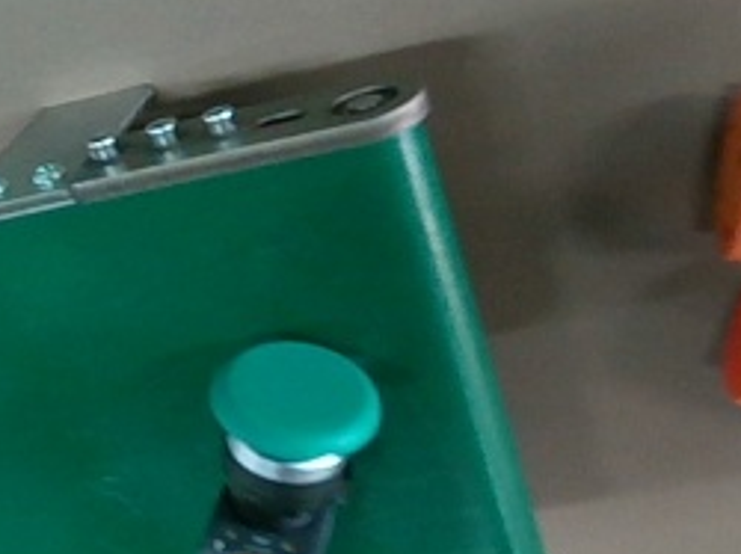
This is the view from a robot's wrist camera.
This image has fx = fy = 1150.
From the image, the width of the green-capped button at [291, 398] is estimated at 2.8 cm.
In the real world, the longest dimension of the green-capped button at [291, 398] is about 4.1 cm.
